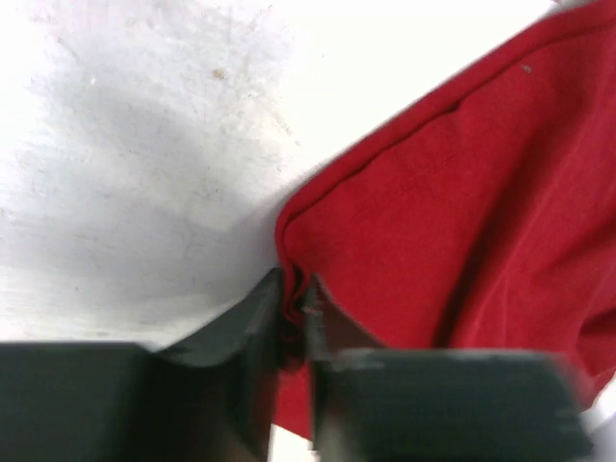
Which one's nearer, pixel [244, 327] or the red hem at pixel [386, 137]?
The nearer one is pixel [244, 327].
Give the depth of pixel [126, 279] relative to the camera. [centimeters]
Around 12.0 centimeters.
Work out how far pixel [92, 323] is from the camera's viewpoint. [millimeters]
Depth: 124 millimeters.
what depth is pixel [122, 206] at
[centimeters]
Estimated at 10.8 centimeters.
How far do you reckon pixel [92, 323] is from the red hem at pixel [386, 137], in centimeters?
It's about 11.7 centimeters.
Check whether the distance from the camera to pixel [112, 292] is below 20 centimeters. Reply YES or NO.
YES
